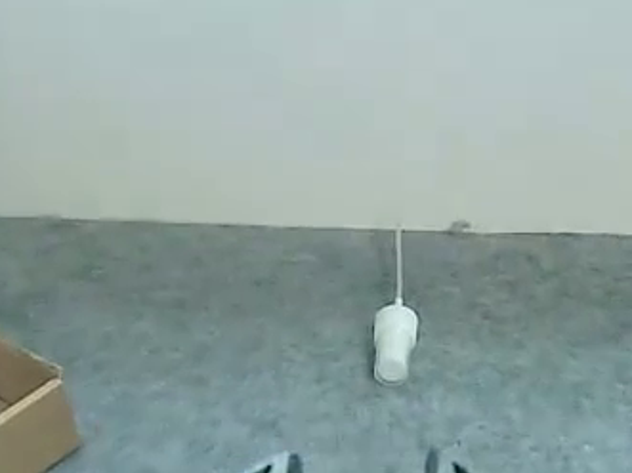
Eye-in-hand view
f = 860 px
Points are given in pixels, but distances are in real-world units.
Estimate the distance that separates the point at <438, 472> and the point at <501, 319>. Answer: Approximately 35.7 cm
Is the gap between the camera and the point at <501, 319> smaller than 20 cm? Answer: No
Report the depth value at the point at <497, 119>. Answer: Approximately 50.1 cm
